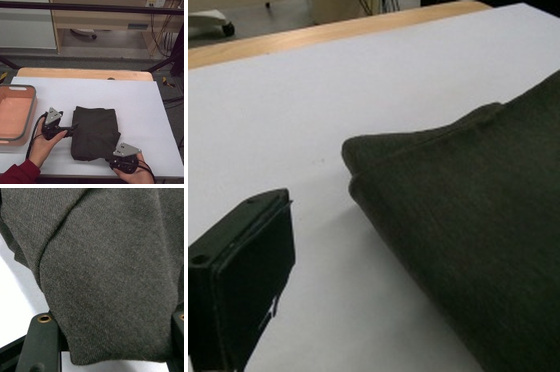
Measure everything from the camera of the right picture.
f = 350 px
distance the spot at [208, 350] to the spot at [426, 300] (centimeters) = 12.0
the spot at [538, 39] z-depth (centimeters) = 41.3
the spot at [426, 300] distance from lens (centimeters) = 17.0
